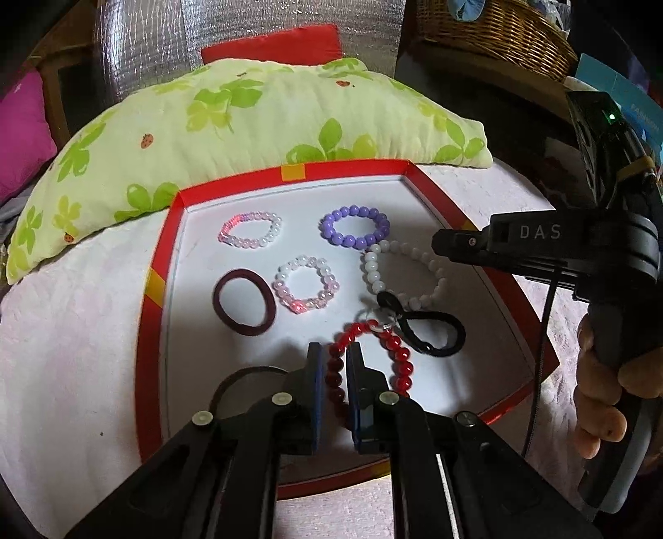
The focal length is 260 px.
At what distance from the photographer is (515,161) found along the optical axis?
59.5cm

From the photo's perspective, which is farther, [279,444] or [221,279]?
[221,279]

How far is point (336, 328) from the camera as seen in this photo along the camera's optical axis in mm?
162

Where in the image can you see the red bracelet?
(367, 361)

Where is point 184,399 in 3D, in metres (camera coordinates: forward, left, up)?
(0.126, 0.090, -0.071)

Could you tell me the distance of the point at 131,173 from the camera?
8.03 inches

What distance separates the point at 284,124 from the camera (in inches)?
9.77

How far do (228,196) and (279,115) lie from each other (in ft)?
0.373

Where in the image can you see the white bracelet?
(404,272)

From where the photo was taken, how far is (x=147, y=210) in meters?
0.237

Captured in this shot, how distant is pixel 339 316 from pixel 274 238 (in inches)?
3.52

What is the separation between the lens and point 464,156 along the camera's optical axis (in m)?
0.332

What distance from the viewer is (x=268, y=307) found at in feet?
0.546

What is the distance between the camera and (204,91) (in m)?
0.233

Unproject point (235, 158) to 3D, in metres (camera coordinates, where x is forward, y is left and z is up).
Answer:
(0.247, 0.107, 0.141)

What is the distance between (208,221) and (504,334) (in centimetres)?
28.1

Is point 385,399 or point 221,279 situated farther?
point 221,279

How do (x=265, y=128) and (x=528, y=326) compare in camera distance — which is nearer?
(x=528, y=326)

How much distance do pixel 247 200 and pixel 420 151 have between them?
0.248 metres
